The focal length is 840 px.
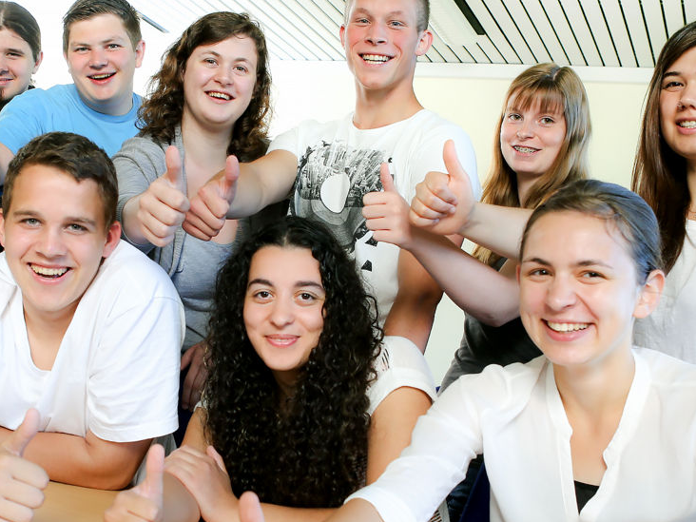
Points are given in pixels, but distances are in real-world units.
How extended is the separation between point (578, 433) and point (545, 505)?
133mm

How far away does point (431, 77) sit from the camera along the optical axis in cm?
684

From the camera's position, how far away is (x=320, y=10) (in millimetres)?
6152

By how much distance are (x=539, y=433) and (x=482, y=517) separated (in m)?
0.44

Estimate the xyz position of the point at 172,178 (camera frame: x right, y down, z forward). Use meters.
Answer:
(-0.36, -0.17, 1.71)

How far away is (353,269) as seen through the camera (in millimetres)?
1828

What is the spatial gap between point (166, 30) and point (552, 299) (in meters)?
6.27

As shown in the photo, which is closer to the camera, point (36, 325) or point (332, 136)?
point (36, 325)

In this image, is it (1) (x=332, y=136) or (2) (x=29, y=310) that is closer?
(2) (x=29, y=310)

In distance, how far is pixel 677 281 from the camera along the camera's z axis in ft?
5.93

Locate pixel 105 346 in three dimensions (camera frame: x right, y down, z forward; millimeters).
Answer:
(-501, 176, 1684)

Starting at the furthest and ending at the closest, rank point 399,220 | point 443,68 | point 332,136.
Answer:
point 443,68
point 332,136
point 399,220

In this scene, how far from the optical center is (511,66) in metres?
6.74

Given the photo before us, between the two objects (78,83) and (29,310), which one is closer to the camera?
(29,310)

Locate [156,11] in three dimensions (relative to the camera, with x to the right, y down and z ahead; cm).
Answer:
(-151, -195, 655)

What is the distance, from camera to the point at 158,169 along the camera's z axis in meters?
2.10

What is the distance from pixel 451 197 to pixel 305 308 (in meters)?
0.39

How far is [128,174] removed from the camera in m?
2.05

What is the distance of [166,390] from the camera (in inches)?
67.6

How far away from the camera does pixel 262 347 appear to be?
1.75 metres

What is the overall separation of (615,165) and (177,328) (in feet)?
17.0

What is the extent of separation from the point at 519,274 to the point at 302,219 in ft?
1.79

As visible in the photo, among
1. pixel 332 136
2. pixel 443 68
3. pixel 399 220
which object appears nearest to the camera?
pixel 399 220
